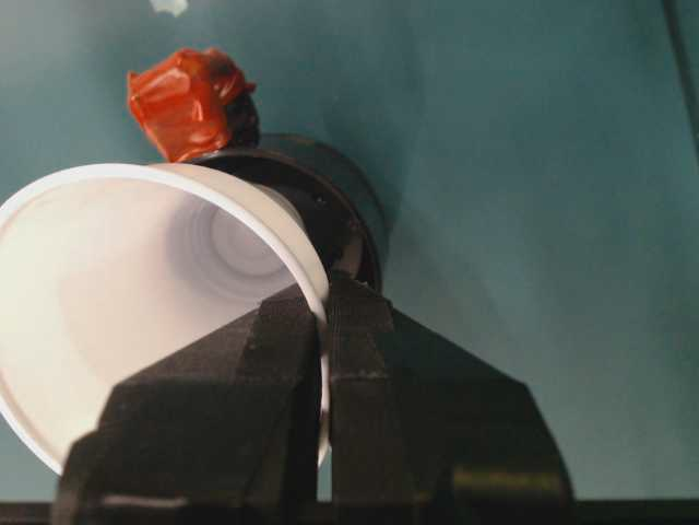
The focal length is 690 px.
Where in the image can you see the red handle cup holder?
(344, 196)

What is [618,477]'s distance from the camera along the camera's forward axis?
269 millimetres

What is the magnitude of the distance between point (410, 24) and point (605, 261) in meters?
0.107

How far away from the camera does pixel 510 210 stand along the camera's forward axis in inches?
9.51

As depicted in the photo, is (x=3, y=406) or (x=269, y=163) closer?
(x=3, y=406)

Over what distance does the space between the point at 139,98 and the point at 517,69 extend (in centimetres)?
12.4

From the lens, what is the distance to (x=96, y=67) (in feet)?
0.781

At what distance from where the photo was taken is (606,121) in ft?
0.756

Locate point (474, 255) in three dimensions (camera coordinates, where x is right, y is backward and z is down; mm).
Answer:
(40, -247, -14)

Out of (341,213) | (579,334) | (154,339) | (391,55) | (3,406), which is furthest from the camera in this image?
(579,334)

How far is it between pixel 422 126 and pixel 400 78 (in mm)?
18

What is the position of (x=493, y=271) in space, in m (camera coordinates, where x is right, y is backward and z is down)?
(0.047, -0.248, -0.008)

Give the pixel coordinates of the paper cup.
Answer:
(143, 317)

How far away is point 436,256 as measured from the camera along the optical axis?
0.248 metres

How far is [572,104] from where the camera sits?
230mm

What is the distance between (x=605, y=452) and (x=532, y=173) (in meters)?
0.114

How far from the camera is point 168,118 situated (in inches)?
6.83

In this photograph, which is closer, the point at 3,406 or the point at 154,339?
the point at 3,406

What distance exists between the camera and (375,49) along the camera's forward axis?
0.753 ft
